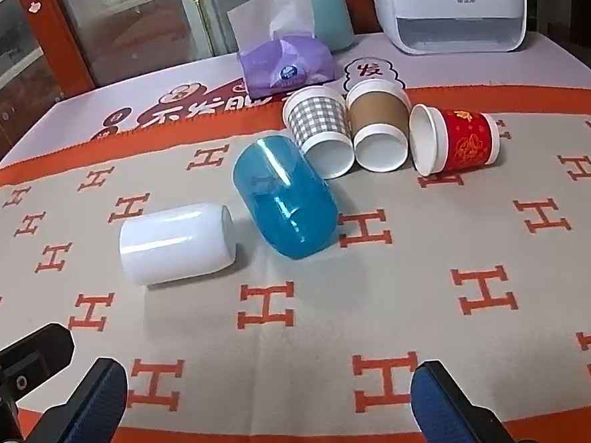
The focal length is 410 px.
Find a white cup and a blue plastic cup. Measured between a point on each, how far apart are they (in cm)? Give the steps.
White cup: at (189, 240), depth: about 33.4 cm
Blue plastic cup: at (289, 201), depth: about 33.0 cm
Gap across the image: about 8.8 cm
Depth gap = 33.4 - 33.0 = 0.4 cm
Straight-line distance = sqrt(gap across the image^2 + depth gap^2) = sqrt(8.8^2 + 0.4^2) = 8.8 cm
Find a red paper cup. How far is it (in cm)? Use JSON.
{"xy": [449, 140], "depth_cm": 34.5}
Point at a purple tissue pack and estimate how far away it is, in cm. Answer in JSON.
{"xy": [282, 65], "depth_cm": 56.1}
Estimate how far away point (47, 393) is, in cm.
31.5
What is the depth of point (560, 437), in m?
0.200
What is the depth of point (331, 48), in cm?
65.3
